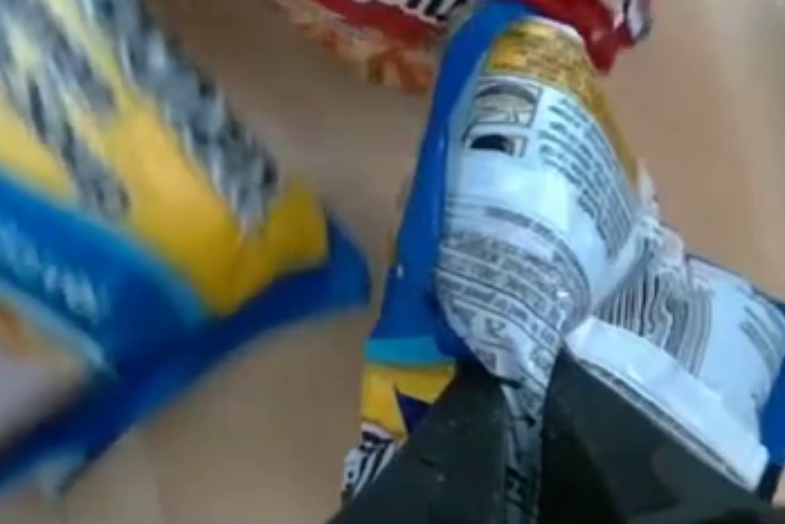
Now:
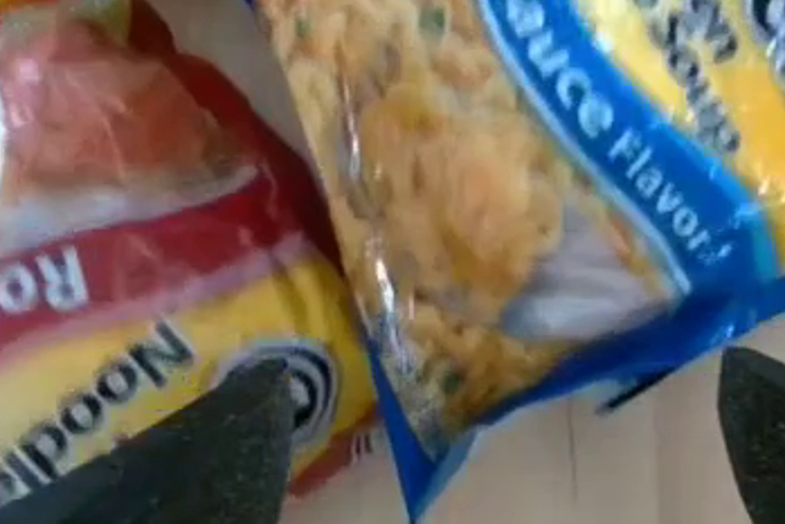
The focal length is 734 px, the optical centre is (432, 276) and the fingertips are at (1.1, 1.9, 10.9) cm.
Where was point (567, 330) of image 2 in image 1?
out of view
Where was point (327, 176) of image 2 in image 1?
out of view
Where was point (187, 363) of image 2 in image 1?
out of view
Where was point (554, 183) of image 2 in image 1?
out of view
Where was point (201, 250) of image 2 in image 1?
out of view
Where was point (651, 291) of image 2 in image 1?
[57, 372]
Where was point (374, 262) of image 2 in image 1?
out of view
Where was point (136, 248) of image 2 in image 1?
out of view
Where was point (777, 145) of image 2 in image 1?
[174, 193]
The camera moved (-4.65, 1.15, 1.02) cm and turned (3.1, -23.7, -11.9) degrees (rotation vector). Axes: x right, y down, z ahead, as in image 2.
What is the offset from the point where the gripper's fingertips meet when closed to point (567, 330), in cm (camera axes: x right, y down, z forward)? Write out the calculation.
In image 1: out of view, so can't triangulate
Depth ~ 11.5 cm
Right of the camera = (x - centre x) * depth / focal length = (567 - 432) * 11.5 / 734 = 2.1 cm
Down from the camera = (y - centre y) * depth / focal length = (330 - 276) * 11.5 / 734 = 0.8 cm
From the fingertips = (right, down, depth) - fingertips = (2.1, 0.8, 11.5) - (1.1, 1.9, 10.9) = (1.0, -1.1, 0.6) cm
Between the fingers? maybe
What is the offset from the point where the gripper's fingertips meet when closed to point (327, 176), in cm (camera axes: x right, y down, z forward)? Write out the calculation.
In image 1: out of view, so can't triangulate
Depth ~ 11.0 cm
Right of the camera = (x - centre x) * depth / focal length = (327 - 432) * 11.0 / 734 = -1.6 cm
Down from the camera = (y - centre y) * depth / focal length = (176 - 276) * 11.0 / 734 = -1.5 cm
From the fingertips = (right, down, depth) - fingertips = (-1.6, -1.5, 11.0) - (1.1, 1.9, 10.9) = (-2.7, -3.4, 0.1) cm
Between the fingers? no
